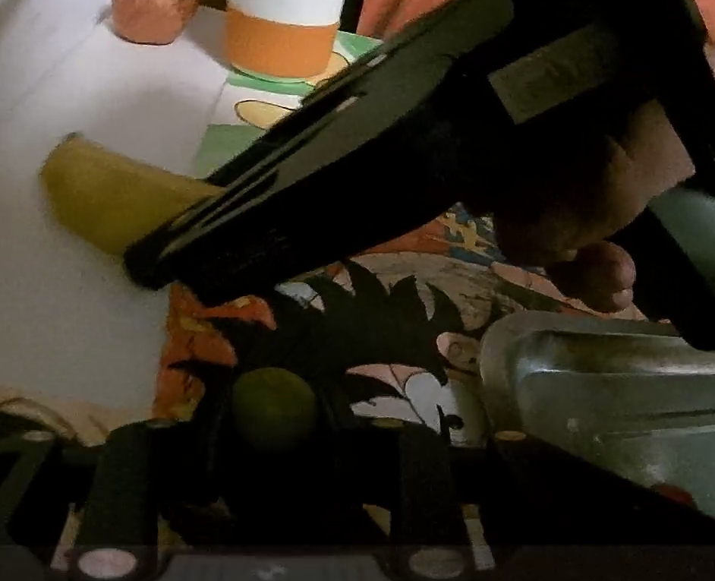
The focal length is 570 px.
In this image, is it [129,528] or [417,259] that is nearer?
[129,528]

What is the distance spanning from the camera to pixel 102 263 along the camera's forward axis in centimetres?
20.3

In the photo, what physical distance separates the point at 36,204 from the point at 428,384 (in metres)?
0.182

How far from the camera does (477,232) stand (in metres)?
0.274

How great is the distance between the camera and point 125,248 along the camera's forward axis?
19.9 cm

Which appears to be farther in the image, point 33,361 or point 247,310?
point 247,310

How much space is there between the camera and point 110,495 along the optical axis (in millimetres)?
74

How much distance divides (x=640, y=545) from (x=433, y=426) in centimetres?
12.9

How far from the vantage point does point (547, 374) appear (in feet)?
0.737

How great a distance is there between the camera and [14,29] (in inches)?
9.75

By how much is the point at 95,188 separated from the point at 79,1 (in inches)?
9.26

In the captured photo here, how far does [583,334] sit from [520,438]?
0.150 metres

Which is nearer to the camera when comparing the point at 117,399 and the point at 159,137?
the point at 117,399

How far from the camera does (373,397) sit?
0.640ft

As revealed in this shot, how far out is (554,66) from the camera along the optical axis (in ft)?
0.324

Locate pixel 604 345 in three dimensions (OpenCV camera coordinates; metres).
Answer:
(0.112, 0.025, 0.235)

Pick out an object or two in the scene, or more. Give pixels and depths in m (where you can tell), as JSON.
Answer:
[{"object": "reddish apple", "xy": [156, 4], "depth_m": 0.345}, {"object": "metal tray", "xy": [638, 383], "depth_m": 0.235}, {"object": "green lime", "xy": [272, 409]}]

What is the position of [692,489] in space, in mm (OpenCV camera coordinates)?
(146, 84, 199)
